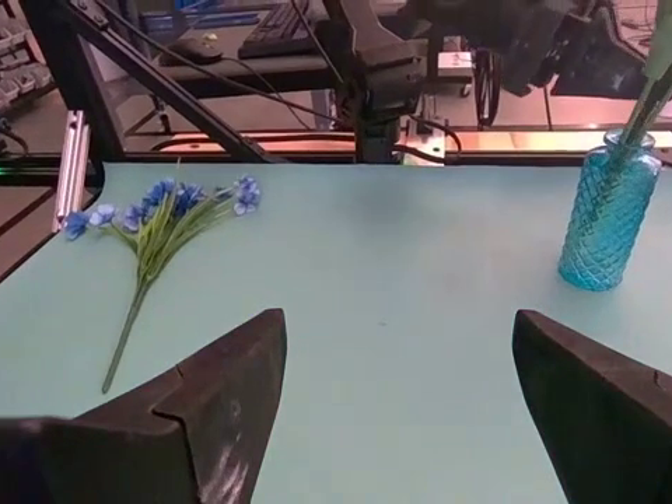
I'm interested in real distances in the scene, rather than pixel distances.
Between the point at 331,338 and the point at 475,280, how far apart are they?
143mm

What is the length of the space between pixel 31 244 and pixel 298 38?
574mm

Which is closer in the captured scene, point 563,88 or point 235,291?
point 563,88

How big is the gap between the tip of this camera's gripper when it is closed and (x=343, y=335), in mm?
273

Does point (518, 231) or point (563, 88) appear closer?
point (563, 88)

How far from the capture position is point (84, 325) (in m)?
0.418

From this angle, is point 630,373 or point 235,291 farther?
point 235,291

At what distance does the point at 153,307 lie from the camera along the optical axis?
42.7 centimetres

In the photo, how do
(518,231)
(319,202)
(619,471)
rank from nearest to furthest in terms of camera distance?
(619,471) < (518,231) < (319,202)

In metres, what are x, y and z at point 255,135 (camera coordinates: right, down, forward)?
(-0.122, -0.179, 0.704)

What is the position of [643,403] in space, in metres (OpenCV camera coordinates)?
(0.044, 0.022, 0.062)

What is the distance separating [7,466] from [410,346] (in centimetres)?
34.0

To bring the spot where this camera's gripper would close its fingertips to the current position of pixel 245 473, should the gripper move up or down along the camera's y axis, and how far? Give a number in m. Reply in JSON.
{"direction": "down", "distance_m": 0.020}

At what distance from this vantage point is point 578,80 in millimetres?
314

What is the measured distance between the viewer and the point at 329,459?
295mm

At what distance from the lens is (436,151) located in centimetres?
57.2

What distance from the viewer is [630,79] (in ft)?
1.005

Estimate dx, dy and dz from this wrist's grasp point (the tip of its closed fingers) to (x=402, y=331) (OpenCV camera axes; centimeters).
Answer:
(3.9, 4.7, 26.6)

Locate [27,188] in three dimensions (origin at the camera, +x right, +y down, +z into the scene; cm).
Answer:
(-44.1, -9.1, 67.0)

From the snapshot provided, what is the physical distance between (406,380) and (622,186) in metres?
0.223

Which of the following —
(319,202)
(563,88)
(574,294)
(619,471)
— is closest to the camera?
(619,471)

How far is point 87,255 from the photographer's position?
501 mm

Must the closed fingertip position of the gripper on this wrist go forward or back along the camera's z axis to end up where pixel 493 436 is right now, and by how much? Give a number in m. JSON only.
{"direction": "forward", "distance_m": 0.186}

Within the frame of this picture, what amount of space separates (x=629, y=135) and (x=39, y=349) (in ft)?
1.643

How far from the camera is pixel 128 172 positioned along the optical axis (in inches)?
23.91

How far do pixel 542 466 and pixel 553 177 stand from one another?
1.187ft

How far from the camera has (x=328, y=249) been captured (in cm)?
46.8
